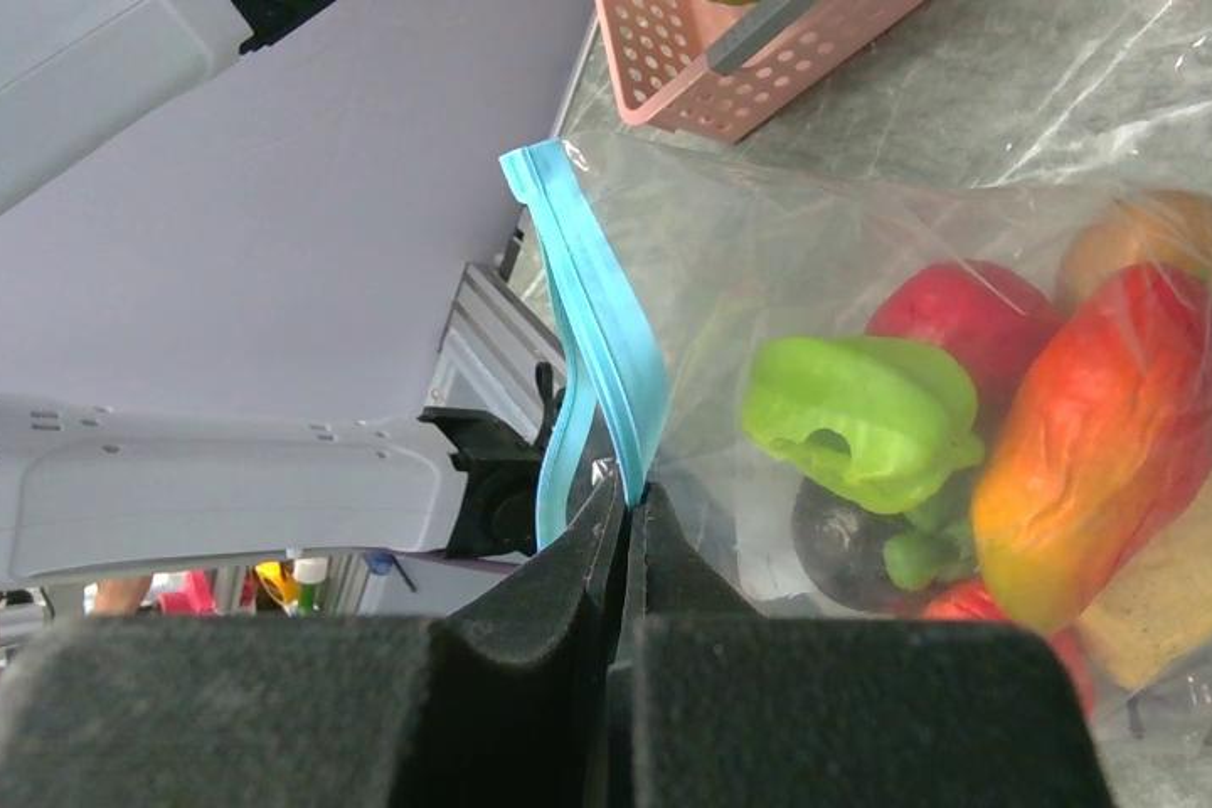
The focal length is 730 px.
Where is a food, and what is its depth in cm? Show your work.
Position in the image: (1111, 433)
Edges: (1013, 403), (1195, 494)
Size in pixels = √((1195 − 1013)² + (494 − 403)²) = 203 px
True size ≈ 6.0 cm
Depth = focal length × true size ÷ size in pixels = 730 × 6.0 ÷ 203 = 21.6 cm
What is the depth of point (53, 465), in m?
0.267
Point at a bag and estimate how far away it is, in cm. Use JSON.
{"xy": [928, 382], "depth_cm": 23.1}
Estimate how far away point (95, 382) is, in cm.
55.8
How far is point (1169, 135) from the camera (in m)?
0.288
